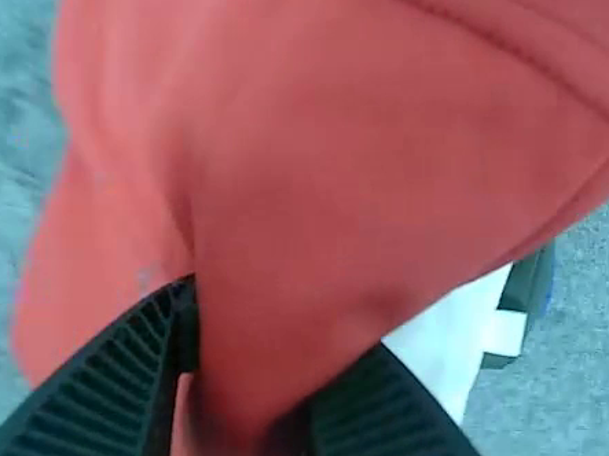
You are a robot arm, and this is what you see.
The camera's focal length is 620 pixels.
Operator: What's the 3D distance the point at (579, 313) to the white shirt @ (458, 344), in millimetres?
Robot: 111mm
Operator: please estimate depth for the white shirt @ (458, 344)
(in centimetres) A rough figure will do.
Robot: 20cm
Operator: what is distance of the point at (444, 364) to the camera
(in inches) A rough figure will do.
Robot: 8in
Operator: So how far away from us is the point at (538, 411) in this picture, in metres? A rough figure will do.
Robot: 0.29m
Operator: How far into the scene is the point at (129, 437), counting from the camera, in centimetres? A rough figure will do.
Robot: 9cm
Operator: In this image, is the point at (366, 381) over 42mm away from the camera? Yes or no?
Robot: yes
